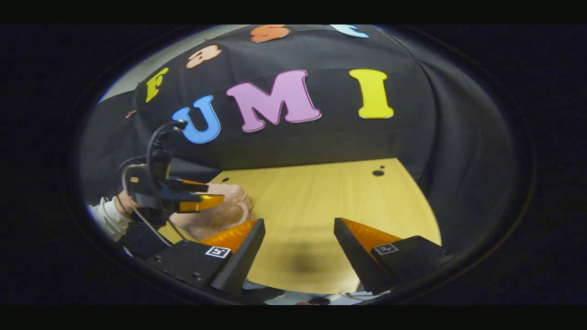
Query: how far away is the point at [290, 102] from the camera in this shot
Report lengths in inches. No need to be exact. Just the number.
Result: 19
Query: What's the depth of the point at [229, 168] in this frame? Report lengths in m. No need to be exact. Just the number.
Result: 0.84
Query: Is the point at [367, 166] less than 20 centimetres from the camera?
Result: no
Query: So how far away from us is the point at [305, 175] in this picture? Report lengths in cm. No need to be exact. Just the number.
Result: 65
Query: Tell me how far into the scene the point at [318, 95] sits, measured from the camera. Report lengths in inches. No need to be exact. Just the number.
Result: 17
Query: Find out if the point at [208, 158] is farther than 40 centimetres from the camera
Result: yes
